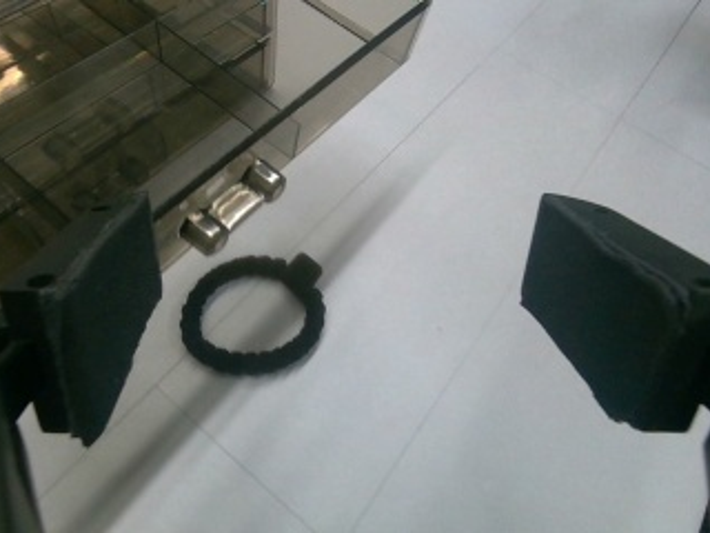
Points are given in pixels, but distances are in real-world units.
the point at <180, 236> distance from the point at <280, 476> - 4 inches
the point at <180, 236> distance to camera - 5 inches
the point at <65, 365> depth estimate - 3 inches
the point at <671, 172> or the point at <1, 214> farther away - the point at <671, 172>
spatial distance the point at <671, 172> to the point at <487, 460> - 9 inches
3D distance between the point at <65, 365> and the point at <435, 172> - 9 inches
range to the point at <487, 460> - 8 inches
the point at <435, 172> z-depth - 10 inches
